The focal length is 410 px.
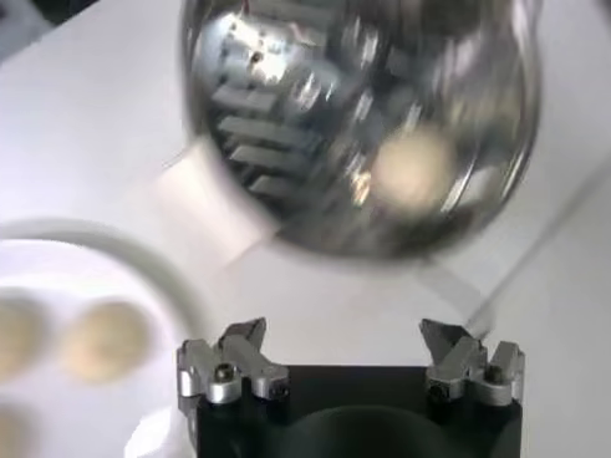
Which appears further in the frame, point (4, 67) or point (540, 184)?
point (540, 184)

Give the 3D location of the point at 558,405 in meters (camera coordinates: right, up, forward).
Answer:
(0.254, -0.177, 0.393)

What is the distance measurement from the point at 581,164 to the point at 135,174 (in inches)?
22.24

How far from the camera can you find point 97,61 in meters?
0.439

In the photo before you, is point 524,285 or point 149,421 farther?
point 524,285

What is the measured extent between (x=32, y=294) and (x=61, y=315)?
0.034 metres

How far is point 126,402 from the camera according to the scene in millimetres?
425

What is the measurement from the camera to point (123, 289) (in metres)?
0.429

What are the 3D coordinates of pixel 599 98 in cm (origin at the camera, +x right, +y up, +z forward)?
(43.1, 19.1, 57.2)

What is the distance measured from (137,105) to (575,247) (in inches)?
20.85

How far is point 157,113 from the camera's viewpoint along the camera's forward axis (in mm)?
448

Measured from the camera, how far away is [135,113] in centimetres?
44.4

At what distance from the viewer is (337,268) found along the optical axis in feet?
1.574

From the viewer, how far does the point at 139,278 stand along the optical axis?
432 millimetres

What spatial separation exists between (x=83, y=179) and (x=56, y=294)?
4.67 inches

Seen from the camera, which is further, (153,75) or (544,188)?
(544,188)

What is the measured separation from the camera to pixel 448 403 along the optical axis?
0.143 meters
